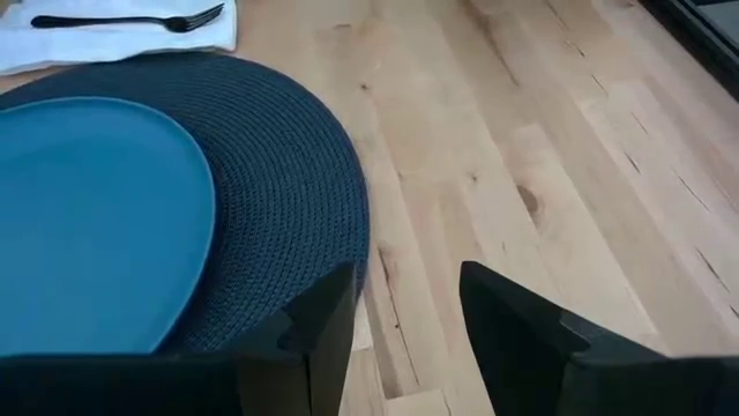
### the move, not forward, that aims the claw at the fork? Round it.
left by 21 cm, up by 10 cm

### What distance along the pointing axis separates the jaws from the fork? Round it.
approximately 33 cm

